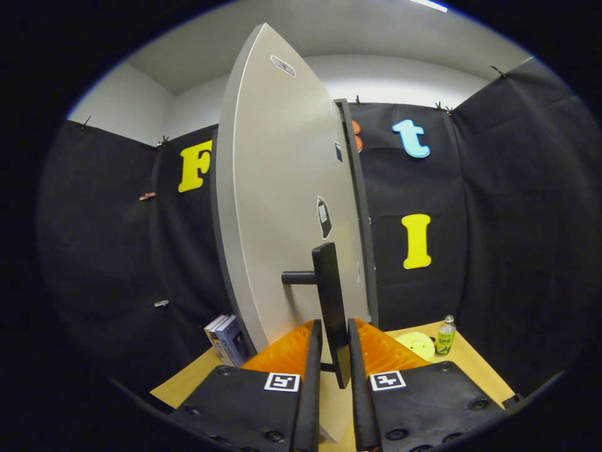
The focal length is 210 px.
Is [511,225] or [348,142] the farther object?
[511,225]

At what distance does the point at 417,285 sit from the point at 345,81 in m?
1.36

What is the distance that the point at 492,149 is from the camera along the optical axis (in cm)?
54.4

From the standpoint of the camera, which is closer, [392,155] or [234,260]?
[234,260]

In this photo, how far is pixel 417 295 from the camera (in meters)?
0.86

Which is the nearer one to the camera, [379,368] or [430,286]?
[379,368]

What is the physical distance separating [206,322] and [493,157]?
1637 mm

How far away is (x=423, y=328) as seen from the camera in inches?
28.48

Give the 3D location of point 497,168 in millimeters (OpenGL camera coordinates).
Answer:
(825, 309, -547)

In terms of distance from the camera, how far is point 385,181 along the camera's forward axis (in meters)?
0.87

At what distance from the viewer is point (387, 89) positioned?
2.814 ft

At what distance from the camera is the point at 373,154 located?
86.8 cm

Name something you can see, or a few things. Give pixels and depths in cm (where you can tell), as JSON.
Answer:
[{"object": "green bottle", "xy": [445, 336], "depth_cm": 43.2}, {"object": "shoe cabinet door", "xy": [280, 207]}, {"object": "table", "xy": [475, 364], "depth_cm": 29.8}]

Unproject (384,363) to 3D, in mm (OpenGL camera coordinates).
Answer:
(34, -72, -67)

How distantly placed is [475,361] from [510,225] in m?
0.64

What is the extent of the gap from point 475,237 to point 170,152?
1.72 metres

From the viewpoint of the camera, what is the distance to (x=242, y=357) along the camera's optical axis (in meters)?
0.63

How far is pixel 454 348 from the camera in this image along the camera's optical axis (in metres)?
0.43
